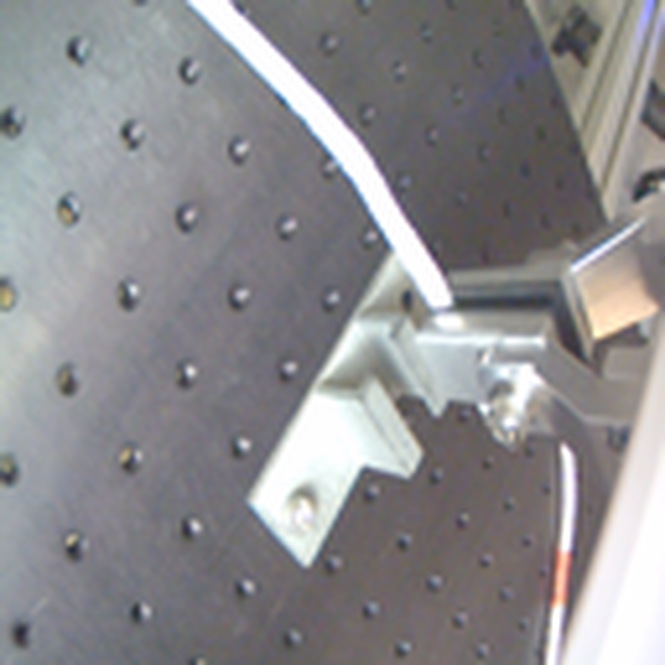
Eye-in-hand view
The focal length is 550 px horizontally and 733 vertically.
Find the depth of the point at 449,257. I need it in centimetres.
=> 22.3 centimetres
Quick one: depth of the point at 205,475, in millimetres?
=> 160 millimetres
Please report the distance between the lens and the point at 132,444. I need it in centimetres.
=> 14.7 centimetres
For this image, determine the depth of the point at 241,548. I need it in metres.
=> 0.167 metres
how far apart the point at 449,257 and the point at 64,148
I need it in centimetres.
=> 15.2 centimetres
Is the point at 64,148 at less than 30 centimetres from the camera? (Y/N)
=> Y
